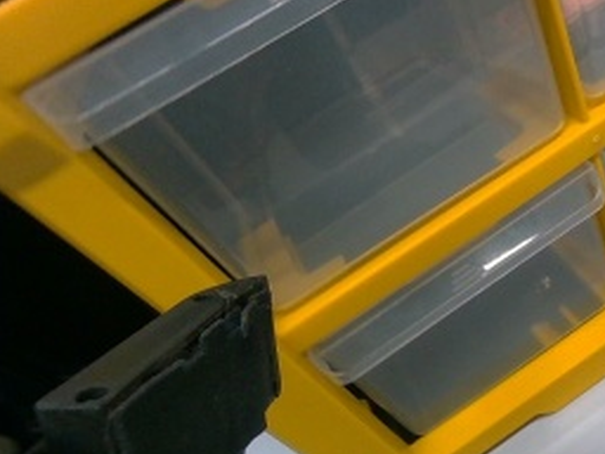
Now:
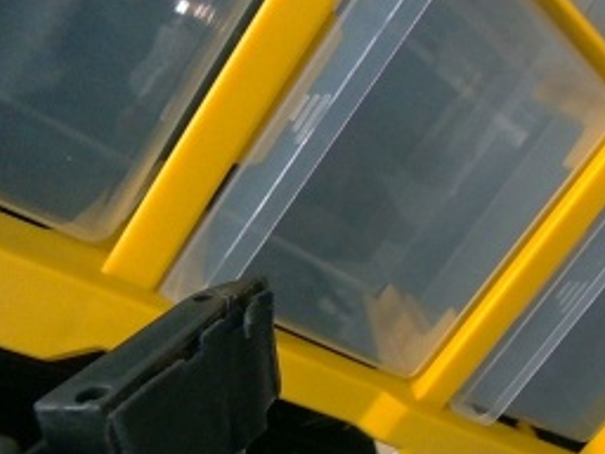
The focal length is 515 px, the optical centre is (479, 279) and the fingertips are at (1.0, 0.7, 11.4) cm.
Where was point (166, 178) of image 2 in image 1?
out of view
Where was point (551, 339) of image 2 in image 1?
[431, 316]
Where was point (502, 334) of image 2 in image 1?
[388, 294]
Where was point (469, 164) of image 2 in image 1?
[397, 129]
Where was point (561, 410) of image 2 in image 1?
[404, 398]
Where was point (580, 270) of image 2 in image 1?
[479, 258]
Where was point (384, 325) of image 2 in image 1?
[257, 254]
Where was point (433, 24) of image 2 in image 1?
out of view
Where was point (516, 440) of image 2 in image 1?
[360, 411]
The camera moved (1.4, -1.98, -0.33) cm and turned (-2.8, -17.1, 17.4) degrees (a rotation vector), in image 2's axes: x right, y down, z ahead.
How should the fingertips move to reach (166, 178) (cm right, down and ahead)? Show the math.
Match in image 1: out of view, so can't triangulate
Depth by eye: about 11.9 cm
Right of the camera = (x - centre x) * depth / focal length = (166 - 479) * 11.9 / 515 = -7.2 cm
Down from the camera = (y - centre y) * depth / focal length = (178 - 279) * 11.9 / 515 = -2.3 cm
Offset = (right, down, depth) - fingertips = (-7.2, -2.3, 11.9) - (1.0, 0.7, 11.4) = (-8.2, -3.0, 0.5) cm
If I closed now, would that point be between the fingertips? no
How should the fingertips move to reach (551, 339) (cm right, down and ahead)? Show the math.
Match in image 1: (431, 316)
Lens distortion: small
With the camera's turn undone = (431, 316) rotated by (2.8, 17.1, -17.4) degrees = (594, 281)
Parallax in y = 281 - 339 = -58 px
Pixels from centre = 281 - 279 = 2 px
Depth = (focal length * move down - pixels from centre * move ahead) / parallax = (515 * (-1.98) - 2 * (-0.33)) / (-58) = (-1019.7 - (-0.66)) / (-58) = -1019.04 / (-58) = 17.6 cm
Right of the camera = (x - centre x) * depth / focal length = (551 - 479) * 17.6 / 515 = 2.5 cm
Down from the camera = (y - centre y) * depth / focal length = (339 - 279) * 17.6 / 515 = 2.1 cm
Offset = (right, down, depth) - fingertips = (2.5, 2.1, 17.6) - (1.0, 0.7, 11.4) = (1.5, 1.4, 6.2) cm
If I closed now, would that point be between the fingertips? no
